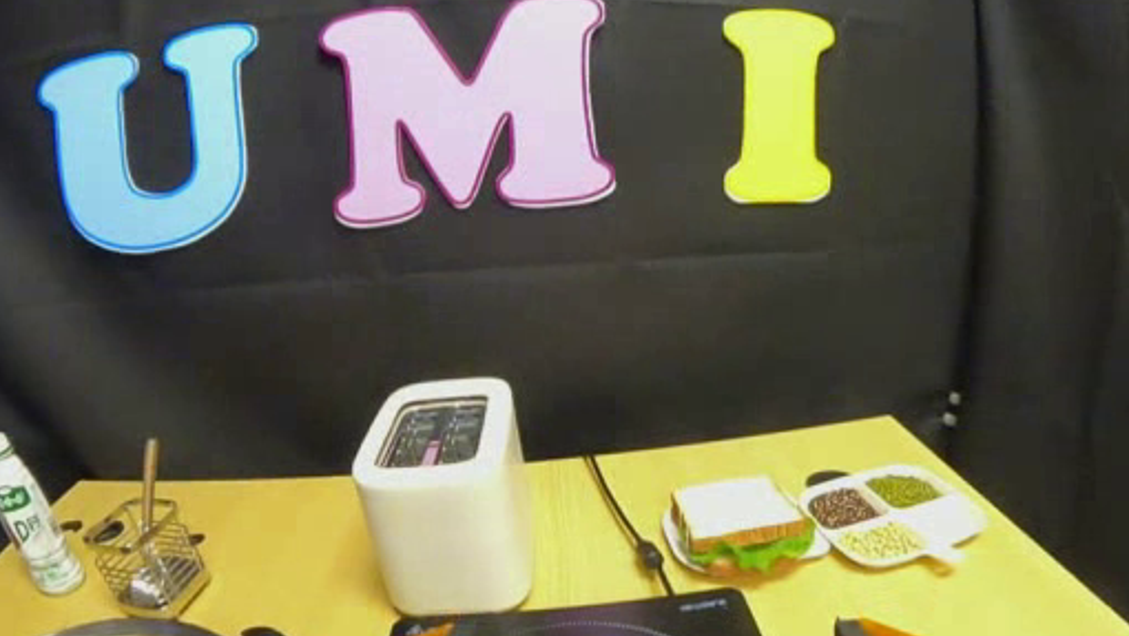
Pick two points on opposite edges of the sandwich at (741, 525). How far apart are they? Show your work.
True size ~ 11.3 cm
Opposite edges: (678, 537), (802, 515)
Size in the image = sqrt((802 - 678)**2 + (537 - 515)**2) = 126 px
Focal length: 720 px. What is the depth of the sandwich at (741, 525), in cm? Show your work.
Distance = focal length * true size / size in the image = 720 * 11.3 / 126 = 64.6 cm
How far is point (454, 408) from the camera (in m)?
0.663
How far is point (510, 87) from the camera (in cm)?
86.6
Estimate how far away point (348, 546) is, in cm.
68.3
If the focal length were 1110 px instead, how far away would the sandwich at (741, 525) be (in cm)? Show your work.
Distance = focal length * true size / size in the image = 1110 * 11.3 / 126 = 99.5 cm
